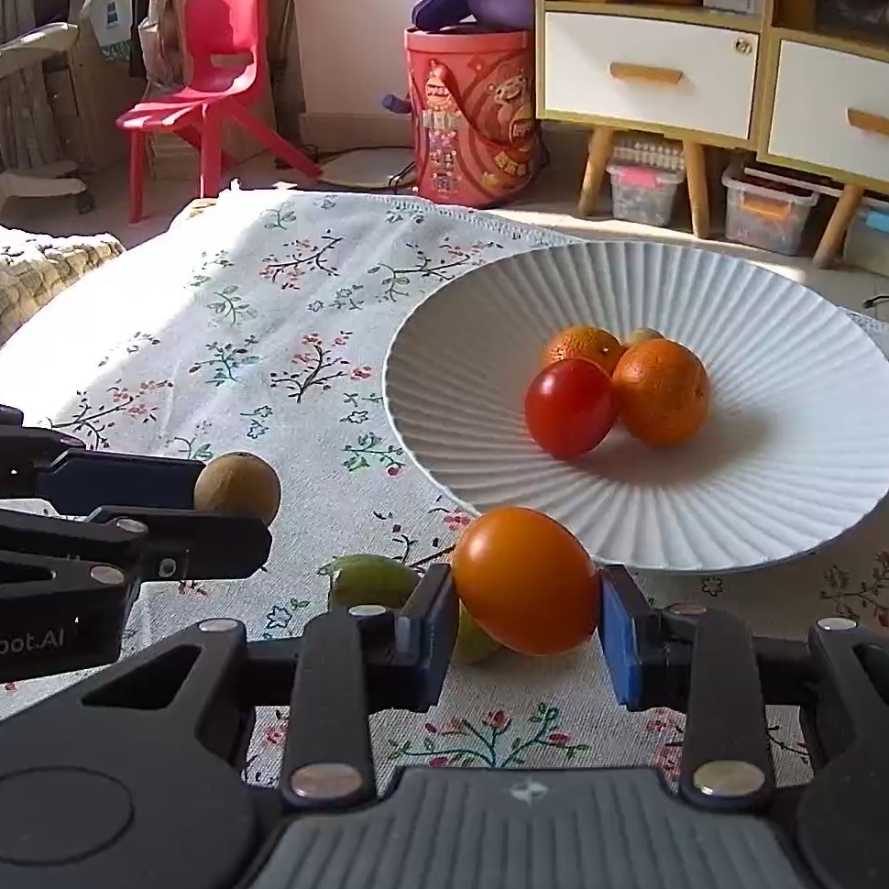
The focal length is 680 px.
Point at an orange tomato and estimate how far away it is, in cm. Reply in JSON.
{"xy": [525, 578], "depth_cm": 13.0}
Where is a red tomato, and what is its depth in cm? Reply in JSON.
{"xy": [570, 408], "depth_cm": 24.8}
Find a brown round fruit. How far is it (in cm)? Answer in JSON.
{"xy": [238, 485], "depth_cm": 17.2}
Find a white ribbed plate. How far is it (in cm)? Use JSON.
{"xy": [806, 349], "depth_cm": 28.9}
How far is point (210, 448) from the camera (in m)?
0.28
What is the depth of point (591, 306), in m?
0.33
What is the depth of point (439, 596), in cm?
11.7
